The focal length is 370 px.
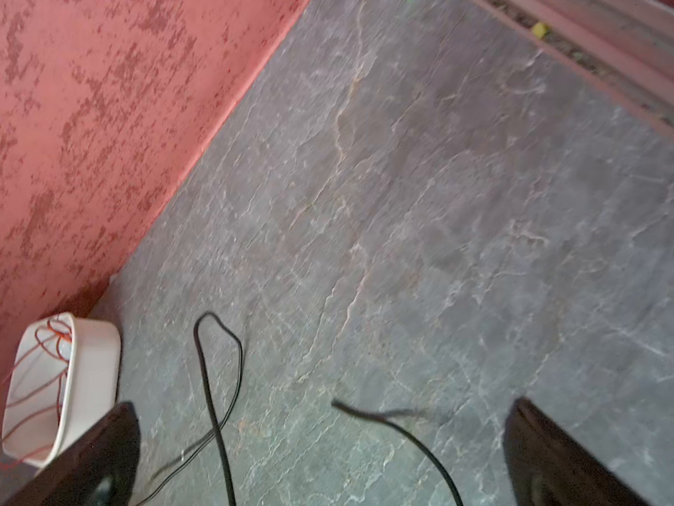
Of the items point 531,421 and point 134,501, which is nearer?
point 531,421

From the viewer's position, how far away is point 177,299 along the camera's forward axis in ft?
1.45

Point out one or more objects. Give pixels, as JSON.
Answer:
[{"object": "loose cable", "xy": [217, 425]}]

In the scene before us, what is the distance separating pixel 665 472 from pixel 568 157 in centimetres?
14.3

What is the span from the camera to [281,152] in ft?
1.21

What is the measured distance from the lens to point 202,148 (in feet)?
1.61

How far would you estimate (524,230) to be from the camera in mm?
225

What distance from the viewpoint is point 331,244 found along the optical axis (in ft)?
1.02

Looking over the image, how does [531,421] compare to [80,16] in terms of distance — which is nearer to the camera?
[531,421]

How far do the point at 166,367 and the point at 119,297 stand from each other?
0.17 metres

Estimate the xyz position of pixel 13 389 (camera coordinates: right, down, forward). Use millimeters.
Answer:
(-502, 196, 576)

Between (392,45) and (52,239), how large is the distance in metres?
0.50

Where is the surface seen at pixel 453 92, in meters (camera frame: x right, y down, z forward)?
(0.082, -0.108, 0.263)

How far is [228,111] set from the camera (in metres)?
0.47

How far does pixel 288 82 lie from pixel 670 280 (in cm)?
33.6

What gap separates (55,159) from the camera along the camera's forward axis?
16.13 inches

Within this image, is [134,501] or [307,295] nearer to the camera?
[307,295]

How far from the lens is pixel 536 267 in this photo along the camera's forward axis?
0.22m
